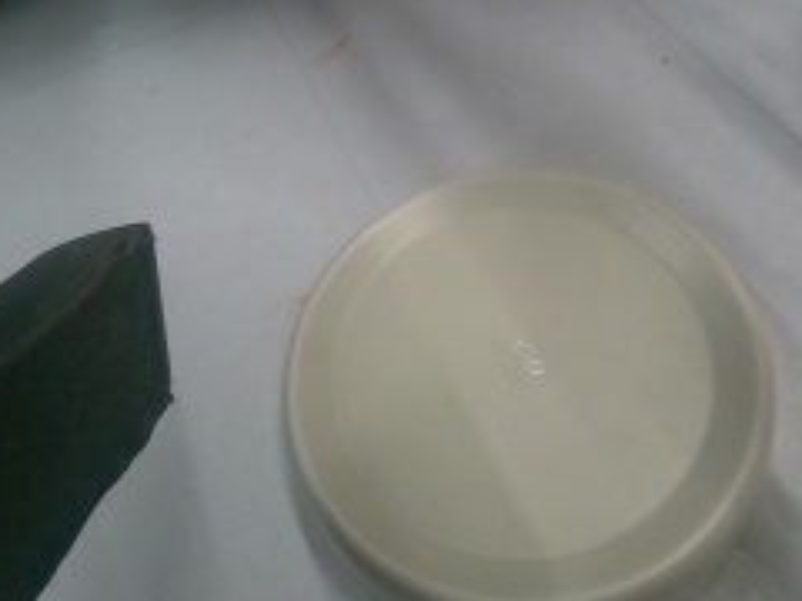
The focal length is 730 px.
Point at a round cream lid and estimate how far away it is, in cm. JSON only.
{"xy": [522, 385], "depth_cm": 11.9}
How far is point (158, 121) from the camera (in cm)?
20.0
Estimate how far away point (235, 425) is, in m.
0.142
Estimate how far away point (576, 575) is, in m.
0.100
